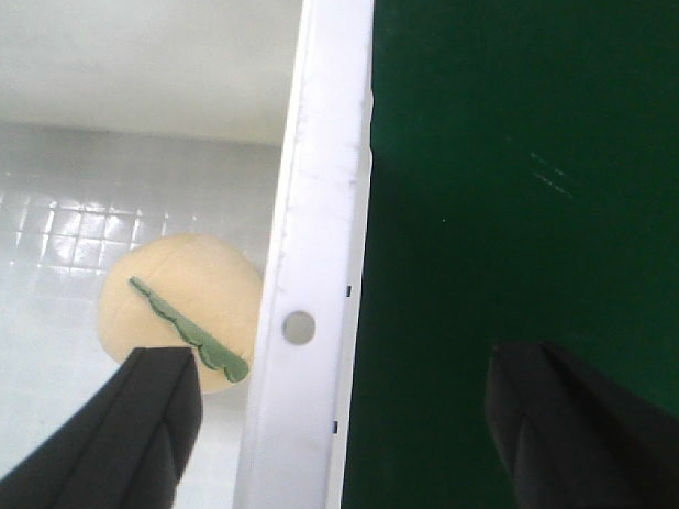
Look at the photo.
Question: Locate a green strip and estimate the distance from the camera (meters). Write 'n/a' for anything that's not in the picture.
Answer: column 207, row 345, 0.263 metres

